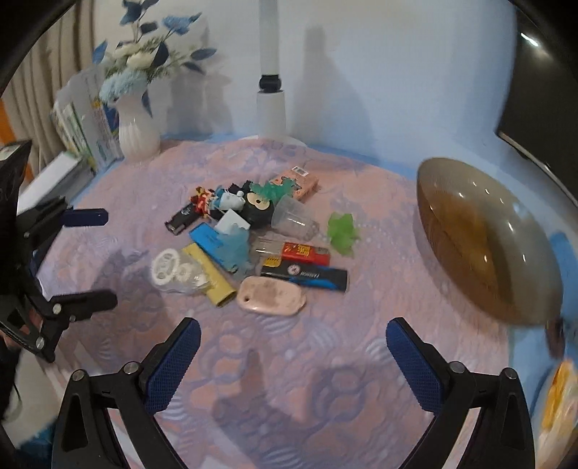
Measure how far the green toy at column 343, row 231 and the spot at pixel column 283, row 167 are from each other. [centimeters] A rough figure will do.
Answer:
About 14 cm
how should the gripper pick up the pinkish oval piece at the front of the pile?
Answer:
close the jaws gently on its sides and lift slowly so the pieces behind it don't shift.
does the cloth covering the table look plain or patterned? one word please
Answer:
patterned
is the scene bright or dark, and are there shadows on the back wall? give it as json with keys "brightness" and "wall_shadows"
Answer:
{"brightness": "bright", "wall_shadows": true}
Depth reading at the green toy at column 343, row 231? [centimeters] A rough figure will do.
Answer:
About 23 cm
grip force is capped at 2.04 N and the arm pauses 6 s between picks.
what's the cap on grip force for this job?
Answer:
the grip force is capped at 2.04 N.
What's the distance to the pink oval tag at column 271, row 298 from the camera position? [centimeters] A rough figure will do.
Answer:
About 19 cm
